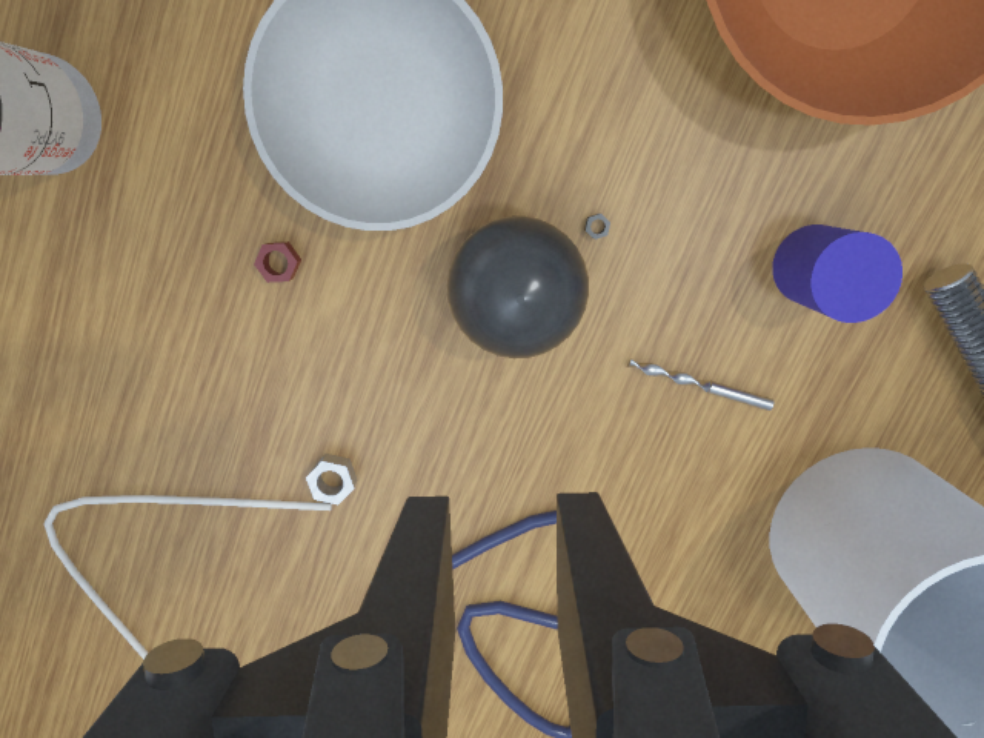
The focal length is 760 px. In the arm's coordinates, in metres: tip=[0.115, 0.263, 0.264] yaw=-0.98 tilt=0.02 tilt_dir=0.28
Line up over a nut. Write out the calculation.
Nut: at (605, 229)
Going straight down, the gripper lands at: (495, 308)
Error right in the image ≈ 0.047 m
Error up in the image ≈ 0.024 m
Image right, in the arm's axes = (cos(yaw), sin(yaw)) = (cos(-0.98), sin(-0.98)) = (0.557, -0.830)
Image up, in the arm's axes = (-sin(yaw), cos(yaw)) = (0.830, 0.557)
Move = error right * image right + error up * image up = 0.047 * (0.557, -0.830) + 0.024 * (0.830, 0.557) = (0.046, -0.026) m
New position = tip + move = (0.115, 0.263) + (0.046, -0.026) = (0.161, 0.237) m
Length of the move = sqrt(0.046^2 + (-0.026)^2) = 0.053 m
Lined up to begin with (within 0.02 m)? 0.053 >= 0.02, so no
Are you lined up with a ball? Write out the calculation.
Ball: at (517, 286)
Going straight down, the gripper lands at: (495, 308)
Error right in the image ≈ 0.009 m
Error up in the image ≈ 0.007 m
Image right, in the arm's axes = (cos(yaw), sin(yaw)) = (cos(-0.98), sin(-0.98)) = (0.557, -0.830)
Image up, in the arm's axes = (-sin(yaw), cos(yaw)) = (0.830, 0.557)
Move = error right * image right + error up * image up = 0.009 * (0.557, -0.830) + 0.007 * (0.830, 0.557) = (0.011, -0.004) m
New position = tip + move = (0.115, 0.263) + (0.011, -0.004) = (0.126, 0.259) m
Length of the move = sqrt(0.011^2 + (-0.004)^2) = 0.012 m
Lined up (within 0.02 m)? 0.012 < 0.02, so yes
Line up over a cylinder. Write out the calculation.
Cylinder: at (838, 271)
Going straight down, the gripper lands at: (495, 308)
Error right in the image ≈ 0.132 m
Error up in the image ≈ 0.008 m
Image right, in the arm's axes = (cos(yaw), sin(yaw)) = (cos(-0.98), sin(-0.98)) = (0.557, -0.830)
Image up, in the arm's axes = (-sin(yaw), cos(yaw)) = (0.830, 0.557)
Move = error right * image right + error up * image up = 0.132 * (0.557, -0.830) + 0.008 * (0.830, 0.557) = (0.080, -0.105) m
New position = tip + move = (0.115, 0.263) + (0.080, -0.105) = (0.195, 0.158) m
Length of the move = sqrt(0.080^2 + (-0.105)^2) = 0.132 m
Lined up to begin with (within 0.02 m)? 0.132 >= 0.02, so no
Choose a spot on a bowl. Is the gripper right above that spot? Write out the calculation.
Bowl: at (374, 106)
Going straight down, the gripper lands at: (495, 308)
Error right in the image ≈ -0.047 m
Error up in the image ≈ 0.075 m
Image right, in the arm's axes = (cos(yaw), sin(yaw)) = (cos(-0.98), sin(-0.98)) = (0.557, -0.830)
Image up, in the arm's axes = (-sin(yaw), cos(yaw)) = (0.830, 0.557)
Move = error right * image right + error up * image up = -0.047 * (0.557, -0.830) + 0.075 * (0.830, 0.557) = (0.036, 0.081) m
New position = tip + move = (0.115, 0.263) + (0.036, 0.081) = (0.151, 0.344) m
Length of the move = sqrt(0.036^2 + 0.081^2) = 0.089 m
Lined up (within 0.02 m)? 0.089 >= 0.02, so no
